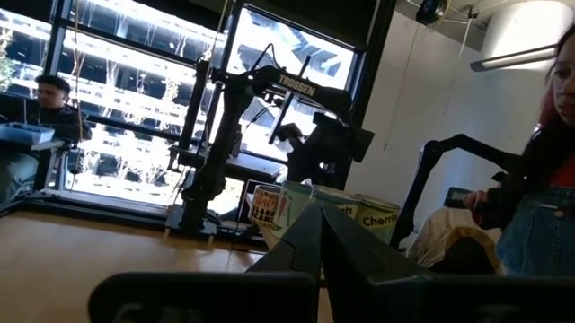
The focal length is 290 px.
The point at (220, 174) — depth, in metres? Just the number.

0.735

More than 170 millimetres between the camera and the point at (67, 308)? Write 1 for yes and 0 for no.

1

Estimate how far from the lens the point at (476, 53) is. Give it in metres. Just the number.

2.817

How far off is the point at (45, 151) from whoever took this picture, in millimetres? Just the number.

1667

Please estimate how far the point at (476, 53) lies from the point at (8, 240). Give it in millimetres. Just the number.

3497

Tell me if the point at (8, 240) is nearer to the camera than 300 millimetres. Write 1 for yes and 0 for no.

0

